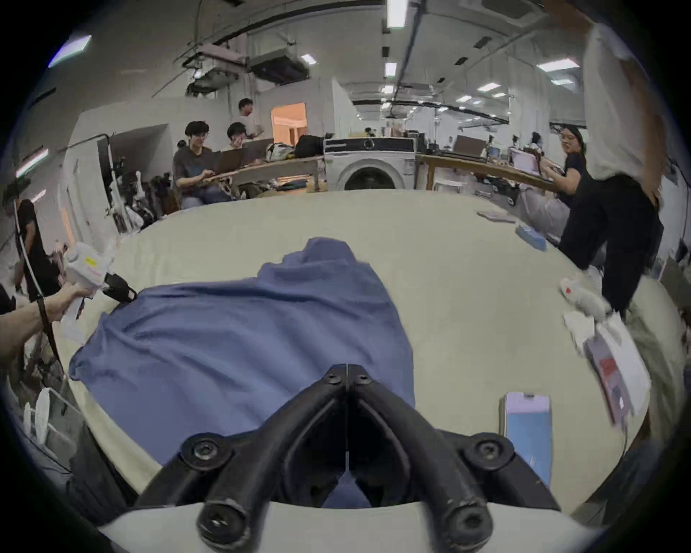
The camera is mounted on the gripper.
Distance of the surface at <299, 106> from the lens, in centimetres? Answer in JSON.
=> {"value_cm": 448.0}
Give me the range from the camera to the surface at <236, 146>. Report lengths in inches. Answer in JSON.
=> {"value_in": 68.9}
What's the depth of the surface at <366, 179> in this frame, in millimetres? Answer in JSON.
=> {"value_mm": 1265}
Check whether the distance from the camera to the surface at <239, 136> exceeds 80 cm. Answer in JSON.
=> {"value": true}
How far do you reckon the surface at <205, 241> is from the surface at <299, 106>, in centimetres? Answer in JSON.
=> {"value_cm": 629.4}
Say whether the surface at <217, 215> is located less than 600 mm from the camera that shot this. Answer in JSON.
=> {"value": false}
